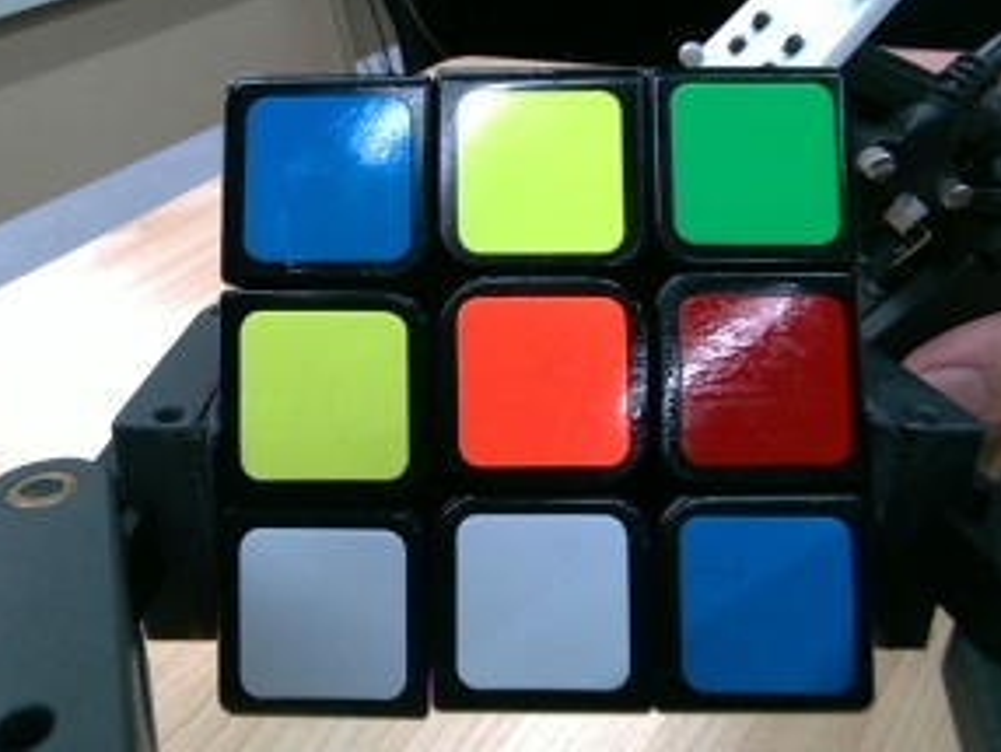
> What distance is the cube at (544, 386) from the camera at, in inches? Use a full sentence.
The distance from the camera to the cube at (544, 386) is 3.0in.
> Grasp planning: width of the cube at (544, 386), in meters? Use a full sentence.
Measured across, the cube at (544, 386) comes to 0.063m.
